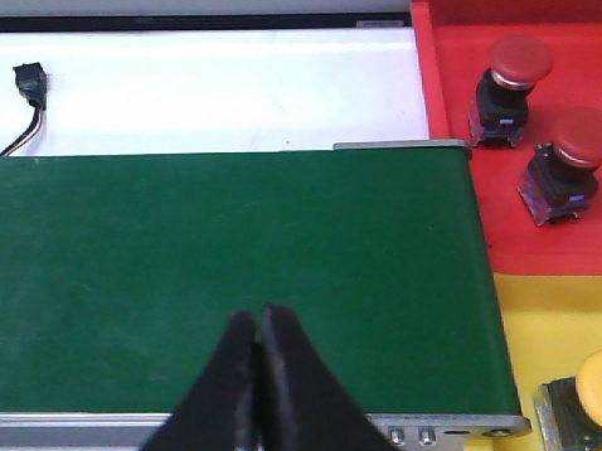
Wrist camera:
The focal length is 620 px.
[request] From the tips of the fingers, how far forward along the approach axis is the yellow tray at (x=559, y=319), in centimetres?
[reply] 22.0 cm
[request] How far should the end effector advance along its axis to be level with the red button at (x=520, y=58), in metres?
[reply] 0.285 m
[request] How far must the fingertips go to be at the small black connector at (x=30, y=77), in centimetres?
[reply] 42.0 cm
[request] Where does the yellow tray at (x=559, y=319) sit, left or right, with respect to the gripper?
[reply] right
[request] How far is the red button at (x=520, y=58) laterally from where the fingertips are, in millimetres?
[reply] right: 154 mm
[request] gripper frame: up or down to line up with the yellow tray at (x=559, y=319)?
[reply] down
